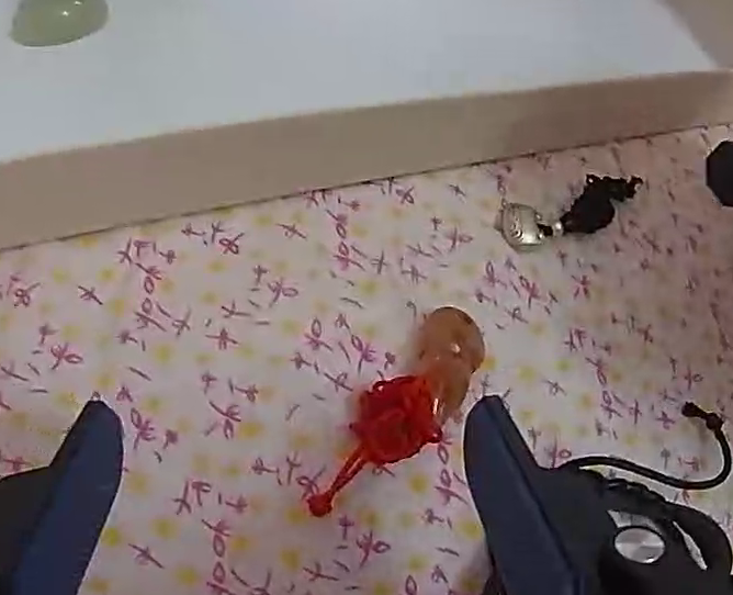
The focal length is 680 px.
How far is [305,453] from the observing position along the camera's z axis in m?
0.151

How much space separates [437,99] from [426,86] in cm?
5.5

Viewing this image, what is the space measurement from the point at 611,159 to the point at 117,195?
16.6 centimetres

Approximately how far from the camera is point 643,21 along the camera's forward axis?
0.933 ft

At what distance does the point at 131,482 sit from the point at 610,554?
102 mm

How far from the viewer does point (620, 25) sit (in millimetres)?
276

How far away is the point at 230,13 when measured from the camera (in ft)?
0.719

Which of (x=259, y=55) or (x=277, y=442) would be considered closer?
(x=277, y=442)

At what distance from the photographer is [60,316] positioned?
151 mm

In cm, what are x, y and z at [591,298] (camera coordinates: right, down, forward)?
(6.7, 0.1, 19.3)

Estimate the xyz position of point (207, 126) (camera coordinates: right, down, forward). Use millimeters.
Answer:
(-35, -38, 147)

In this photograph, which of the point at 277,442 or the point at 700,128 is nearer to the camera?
the point at 277,442

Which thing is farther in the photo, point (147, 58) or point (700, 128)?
point (700, 128)

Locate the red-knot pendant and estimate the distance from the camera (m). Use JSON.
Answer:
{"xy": [407, 407], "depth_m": 0.147}

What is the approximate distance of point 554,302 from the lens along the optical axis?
188mm

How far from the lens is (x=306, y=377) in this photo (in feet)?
0.525

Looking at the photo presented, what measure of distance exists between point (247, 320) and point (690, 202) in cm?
16.5

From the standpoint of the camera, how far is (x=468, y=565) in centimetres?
14.6

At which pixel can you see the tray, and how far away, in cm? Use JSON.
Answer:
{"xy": [292, 182], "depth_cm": 17.8}
